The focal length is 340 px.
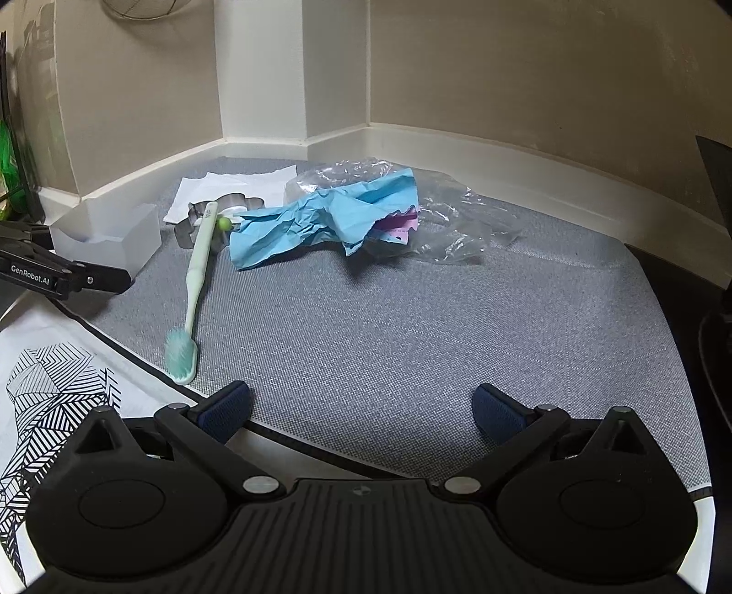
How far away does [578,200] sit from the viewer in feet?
1.138

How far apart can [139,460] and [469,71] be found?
47.1 cm

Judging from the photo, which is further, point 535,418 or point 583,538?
point 535,418

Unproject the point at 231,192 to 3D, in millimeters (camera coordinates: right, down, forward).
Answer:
(-132, -113, 310)

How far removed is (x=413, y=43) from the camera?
34.9cm

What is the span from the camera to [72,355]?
15.1 cm

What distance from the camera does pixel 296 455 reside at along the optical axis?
0.402 feet

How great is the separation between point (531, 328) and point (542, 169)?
11.07 inches

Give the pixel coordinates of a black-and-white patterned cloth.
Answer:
(51,389)

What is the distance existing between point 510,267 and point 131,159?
1.331 ft

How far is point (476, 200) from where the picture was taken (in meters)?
0.284

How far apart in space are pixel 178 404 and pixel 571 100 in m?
0.462

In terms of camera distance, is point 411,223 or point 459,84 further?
point 459,84

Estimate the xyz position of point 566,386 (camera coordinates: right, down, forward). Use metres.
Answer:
(0.101, 0.040, 0.145)

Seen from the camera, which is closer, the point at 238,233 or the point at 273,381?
the point at 273,381

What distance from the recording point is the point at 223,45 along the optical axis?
317 millimetres

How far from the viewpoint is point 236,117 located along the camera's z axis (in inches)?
14.85

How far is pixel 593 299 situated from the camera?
0.644 ft

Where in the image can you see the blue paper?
(320, 215)
